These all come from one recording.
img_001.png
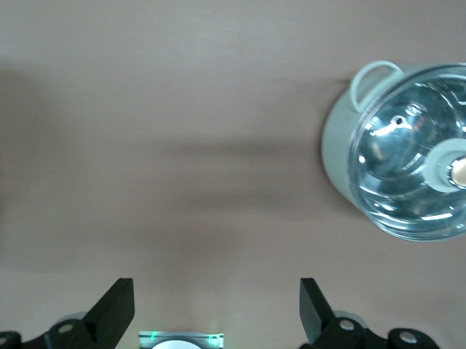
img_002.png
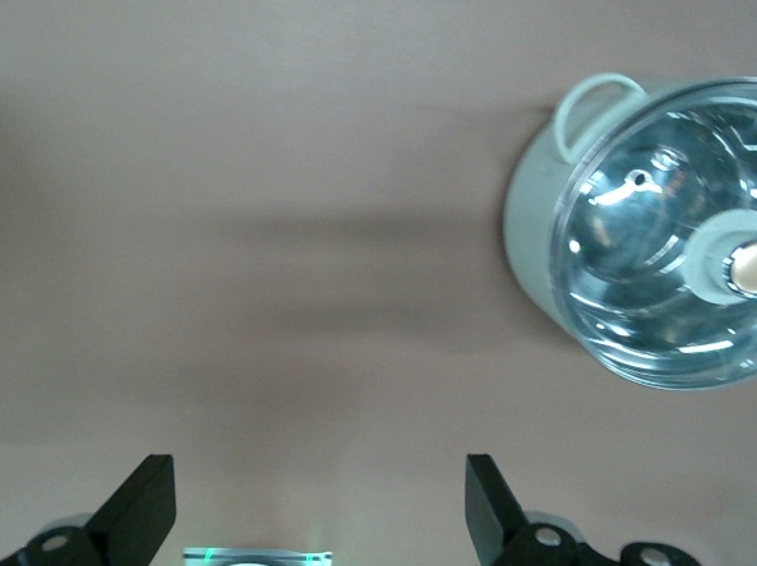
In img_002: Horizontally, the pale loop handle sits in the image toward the right.
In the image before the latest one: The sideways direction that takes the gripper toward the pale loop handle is right.
